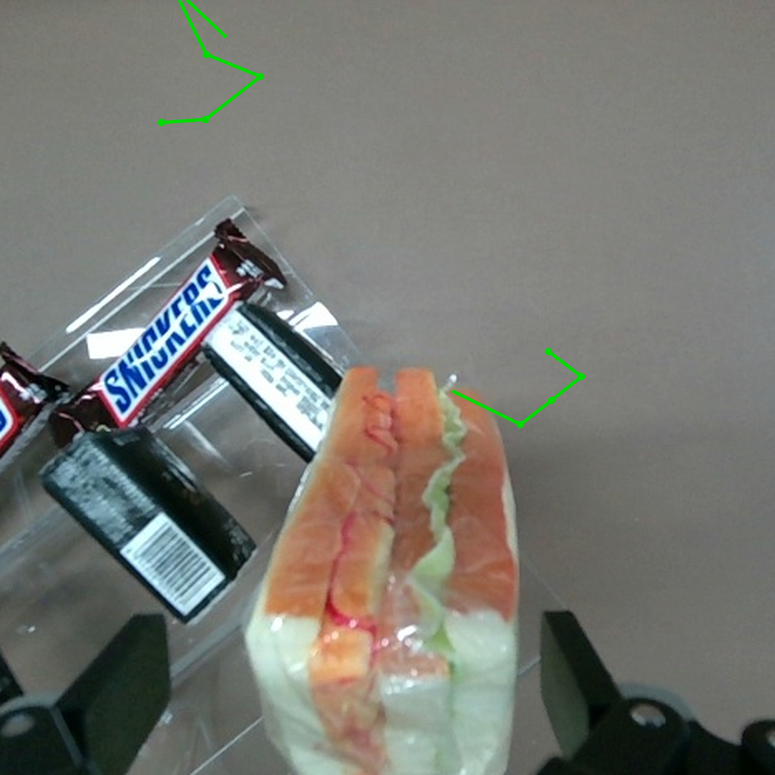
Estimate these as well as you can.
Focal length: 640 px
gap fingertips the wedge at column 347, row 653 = 3.9 cm
